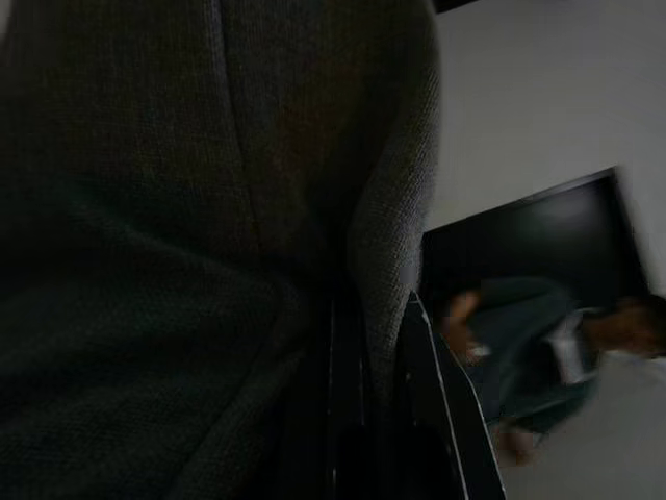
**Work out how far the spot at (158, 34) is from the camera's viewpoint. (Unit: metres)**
0.088 metres from the camera.

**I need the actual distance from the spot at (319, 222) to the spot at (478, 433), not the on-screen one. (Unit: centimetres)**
Looks like 5.6 centimetres.

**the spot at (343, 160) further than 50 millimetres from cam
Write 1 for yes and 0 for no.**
1

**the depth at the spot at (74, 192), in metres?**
I'd estimate 0.090 metres.

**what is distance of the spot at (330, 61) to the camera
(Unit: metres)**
Its depth is about 0.101 metres.

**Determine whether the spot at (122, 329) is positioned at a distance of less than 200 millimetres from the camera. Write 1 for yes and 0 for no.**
1

